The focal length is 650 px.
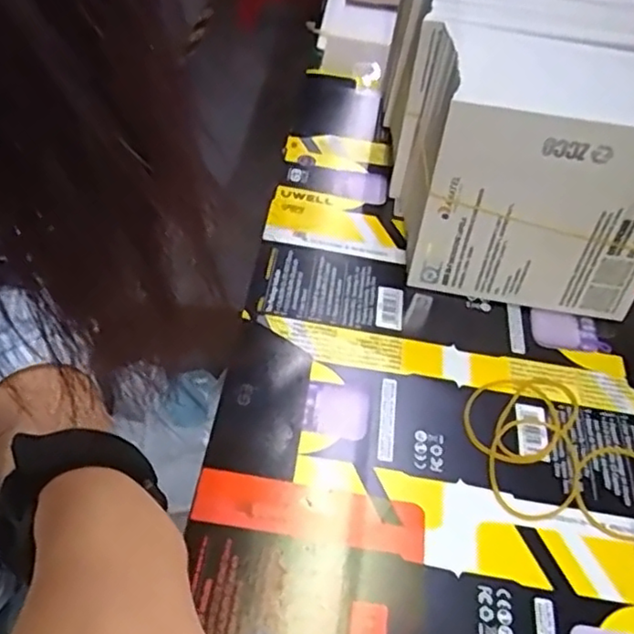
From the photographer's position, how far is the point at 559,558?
0.278 metres

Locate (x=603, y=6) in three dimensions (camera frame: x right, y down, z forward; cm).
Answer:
(16.4, -17.8, 38.1)

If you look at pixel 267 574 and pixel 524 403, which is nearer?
pixel 267 574

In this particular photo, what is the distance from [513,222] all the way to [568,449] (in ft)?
0.383

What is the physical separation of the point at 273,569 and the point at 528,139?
22.4 centimetres

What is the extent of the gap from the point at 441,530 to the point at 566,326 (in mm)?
155

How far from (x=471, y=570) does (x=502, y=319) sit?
15.2 cm

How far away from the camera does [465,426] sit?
1.035 ft

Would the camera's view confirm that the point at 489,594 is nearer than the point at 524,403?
Yes

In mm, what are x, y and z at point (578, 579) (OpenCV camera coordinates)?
(110, 111, 273)

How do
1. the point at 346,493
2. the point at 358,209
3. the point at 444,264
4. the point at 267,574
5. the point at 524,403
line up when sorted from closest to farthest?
the point at 267,574, the point at 346,493, the point at 524,403, the point at 444,264, the point at 358,209

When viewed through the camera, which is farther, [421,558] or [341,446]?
[341,446]

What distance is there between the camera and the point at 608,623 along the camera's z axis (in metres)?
0.262

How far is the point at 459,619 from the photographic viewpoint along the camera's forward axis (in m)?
0.258

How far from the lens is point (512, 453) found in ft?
1.005

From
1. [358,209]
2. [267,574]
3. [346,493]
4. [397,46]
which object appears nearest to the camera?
[267,574]

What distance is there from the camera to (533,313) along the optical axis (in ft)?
1.226

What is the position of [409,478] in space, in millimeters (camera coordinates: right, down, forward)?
(42, 73, 293)

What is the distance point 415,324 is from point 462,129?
12.4 centimetres

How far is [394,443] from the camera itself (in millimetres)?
306

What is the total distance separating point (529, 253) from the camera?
1.142 feet

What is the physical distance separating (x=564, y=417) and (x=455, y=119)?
155mm

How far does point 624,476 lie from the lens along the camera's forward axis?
308mm
